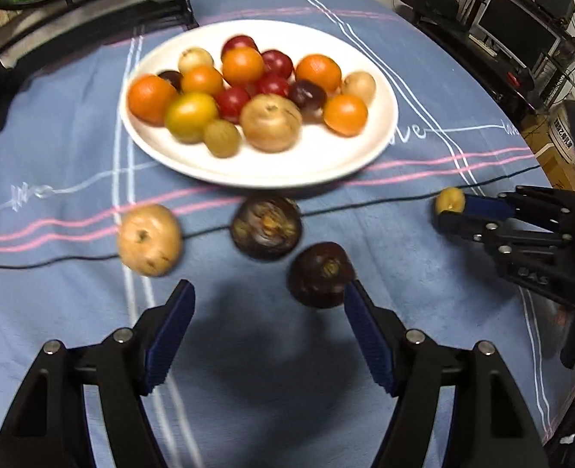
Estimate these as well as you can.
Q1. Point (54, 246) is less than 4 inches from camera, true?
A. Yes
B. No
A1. B.

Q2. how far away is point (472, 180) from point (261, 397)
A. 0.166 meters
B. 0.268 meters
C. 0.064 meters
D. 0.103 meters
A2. B.

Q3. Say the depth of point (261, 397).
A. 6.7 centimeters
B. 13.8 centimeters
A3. B.

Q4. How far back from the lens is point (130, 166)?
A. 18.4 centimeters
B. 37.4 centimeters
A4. A.

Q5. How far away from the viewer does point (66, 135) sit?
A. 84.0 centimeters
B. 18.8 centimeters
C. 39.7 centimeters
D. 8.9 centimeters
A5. B.

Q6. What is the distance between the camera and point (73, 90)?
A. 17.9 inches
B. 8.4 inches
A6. B.

